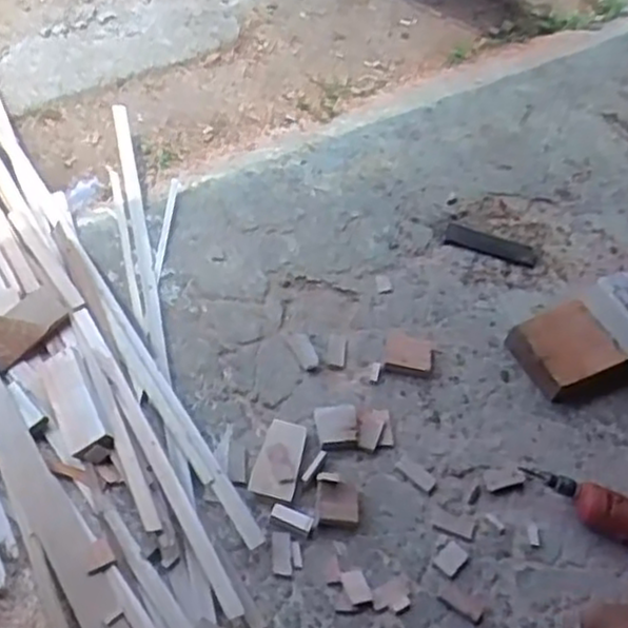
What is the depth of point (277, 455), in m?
1.41
